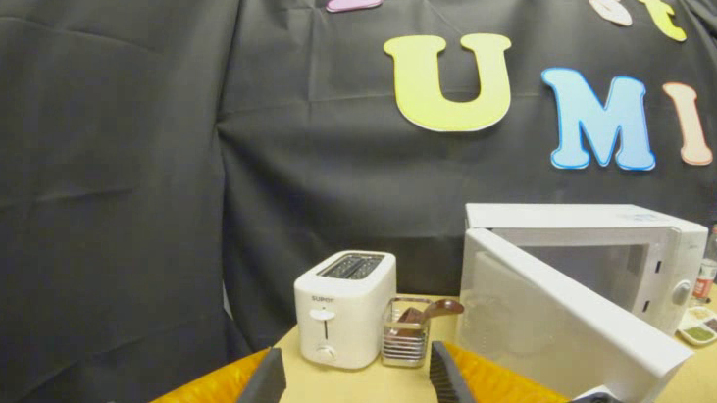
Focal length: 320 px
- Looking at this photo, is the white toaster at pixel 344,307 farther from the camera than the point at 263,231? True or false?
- False
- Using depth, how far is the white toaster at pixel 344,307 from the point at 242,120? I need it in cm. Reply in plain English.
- The segment joining the white toaster at pixel 344,307 and the point at 242,120 has a length of 67.1 centimeters.
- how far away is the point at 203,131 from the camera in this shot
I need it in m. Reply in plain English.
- From the lens, the point at 203,131 is about 0.763 meters away.
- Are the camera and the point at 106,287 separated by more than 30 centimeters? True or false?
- True
